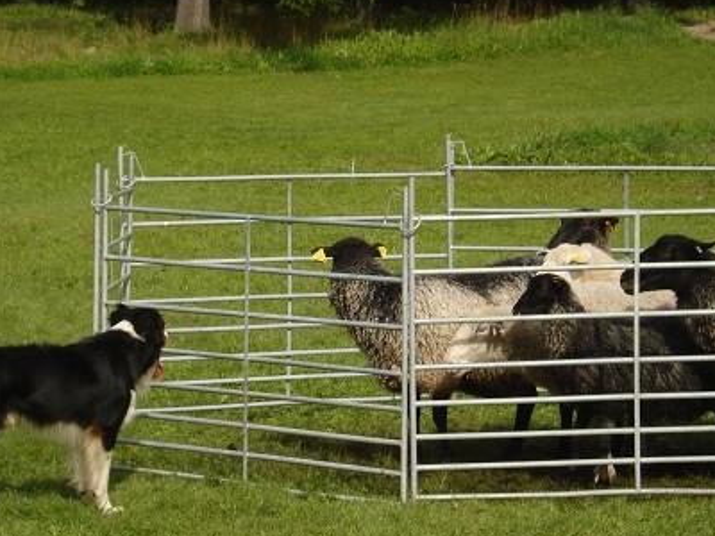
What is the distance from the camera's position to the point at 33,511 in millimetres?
9658

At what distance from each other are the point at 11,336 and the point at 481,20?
81.4 feet

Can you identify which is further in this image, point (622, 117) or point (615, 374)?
point (622, 117)

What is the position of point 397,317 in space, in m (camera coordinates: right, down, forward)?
(0.24, 0.29, 11.14)

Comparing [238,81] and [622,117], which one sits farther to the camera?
[238,81]

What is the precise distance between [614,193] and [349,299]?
36.9 feet

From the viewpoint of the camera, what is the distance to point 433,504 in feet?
32.0

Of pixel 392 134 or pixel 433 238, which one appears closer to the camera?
pixel 433 238

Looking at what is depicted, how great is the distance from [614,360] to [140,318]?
254 centimetres

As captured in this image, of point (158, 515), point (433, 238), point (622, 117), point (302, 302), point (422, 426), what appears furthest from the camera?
point (622, 117)

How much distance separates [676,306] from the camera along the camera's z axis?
10.5 metres

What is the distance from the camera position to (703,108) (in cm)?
2825

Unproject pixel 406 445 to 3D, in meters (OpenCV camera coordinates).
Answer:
(0.26, 0.94, 9.90)

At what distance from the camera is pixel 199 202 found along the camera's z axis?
22.2 metres

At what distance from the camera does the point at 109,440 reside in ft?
31.8

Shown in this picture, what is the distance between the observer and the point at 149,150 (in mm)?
25379

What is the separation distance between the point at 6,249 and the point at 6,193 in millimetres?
4154

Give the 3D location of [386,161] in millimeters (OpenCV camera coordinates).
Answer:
(386, -1391, 24573)

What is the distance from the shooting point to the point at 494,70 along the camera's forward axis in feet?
113

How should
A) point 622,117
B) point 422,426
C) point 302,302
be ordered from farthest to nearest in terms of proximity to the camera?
point 622,117, point 302,302, point 422,426

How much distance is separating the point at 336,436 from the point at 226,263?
1.48 metres

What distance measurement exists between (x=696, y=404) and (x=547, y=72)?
2371cm

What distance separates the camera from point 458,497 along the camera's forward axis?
986cm
